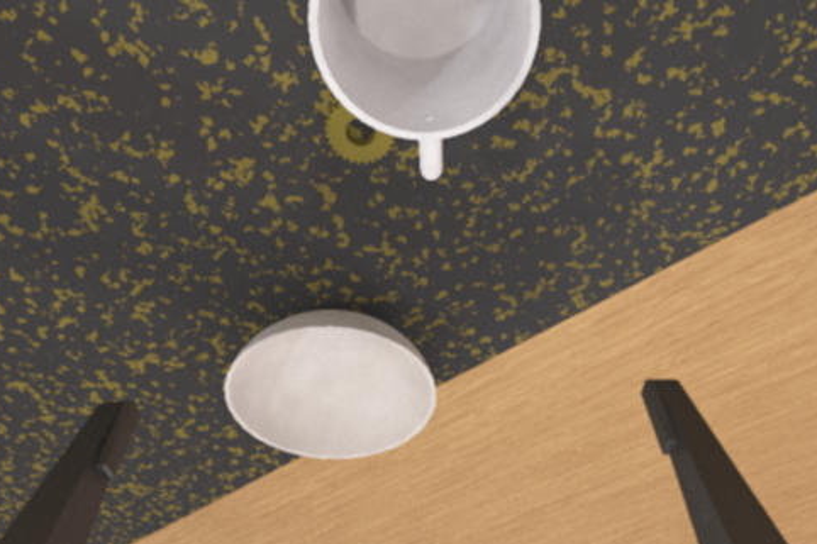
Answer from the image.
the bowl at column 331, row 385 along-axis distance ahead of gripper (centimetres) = 22.8
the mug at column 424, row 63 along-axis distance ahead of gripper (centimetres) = 22.5
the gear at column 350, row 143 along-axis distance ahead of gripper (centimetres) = 22.7
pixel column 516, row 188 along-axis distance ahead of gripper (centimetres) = 23.7
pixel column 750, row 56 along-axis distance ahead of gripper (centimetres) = 24.0
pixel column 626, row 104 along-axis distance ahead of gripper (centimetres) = 23.9
